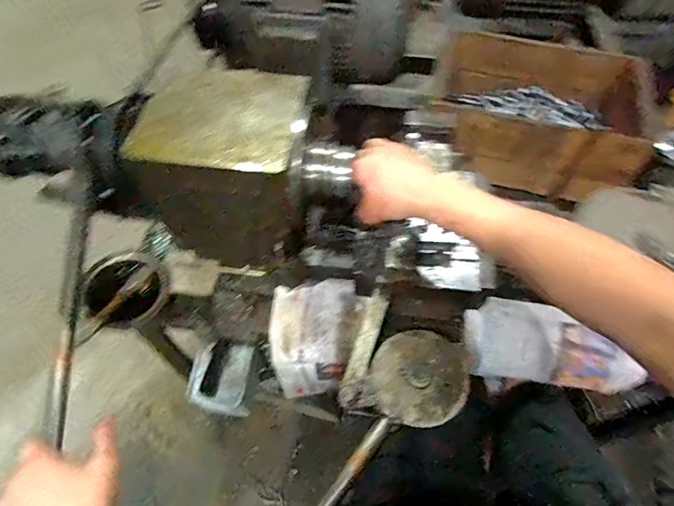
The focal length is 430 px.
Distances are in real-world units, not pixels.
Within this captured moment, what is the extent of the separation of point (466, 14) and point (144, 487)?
1.524 metres

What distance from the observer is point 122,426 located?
1268mm

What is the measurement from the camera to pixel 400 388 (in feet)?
1.470

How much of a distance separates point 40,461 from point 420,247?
1.338 ft

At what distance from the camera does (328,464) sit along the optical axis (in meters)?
1.235

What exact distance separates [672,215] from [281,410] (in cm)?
109.3

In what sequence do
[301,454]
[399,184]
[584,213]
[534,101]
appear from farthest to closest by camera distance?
[301,454]
[534,101]
[584,213]
[399,184]

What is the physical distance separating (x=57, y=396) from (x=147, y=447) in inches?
38.15

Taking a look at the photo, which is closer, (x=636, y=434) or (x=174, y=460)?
(x=636, y=434)

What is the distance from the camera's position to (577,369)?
63.5 cm

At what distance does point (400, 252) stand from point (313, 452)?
3.259 feet

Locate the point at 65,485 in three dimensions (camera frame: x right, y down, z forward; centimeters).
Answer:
(-22.7, 19.4, 35.7)

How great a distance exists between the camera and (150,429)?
1.260 meters

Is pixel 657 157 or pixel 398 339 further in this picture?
pixel 657 157

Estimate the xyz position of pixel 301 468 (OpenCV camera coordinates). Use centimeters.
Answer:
(-10.2, 61.3, 121.4)

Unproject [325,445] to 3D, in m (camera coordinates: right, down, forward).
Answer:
(-0.033, 0.567, 1.257)

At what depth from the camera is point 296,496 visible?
117.7 centimetres

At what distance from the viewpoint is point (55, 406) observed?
0.409 metres

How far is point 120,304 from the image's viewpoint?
65.1 centimetres

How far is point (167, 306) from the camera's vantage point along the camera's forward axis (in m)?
0.694

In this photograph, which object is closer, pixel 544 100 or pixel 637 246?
pixel 637 246

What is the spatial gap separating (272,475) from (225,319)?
0.712m

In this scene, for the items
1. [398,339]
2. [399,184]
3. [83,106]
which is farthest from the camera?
[83,106]
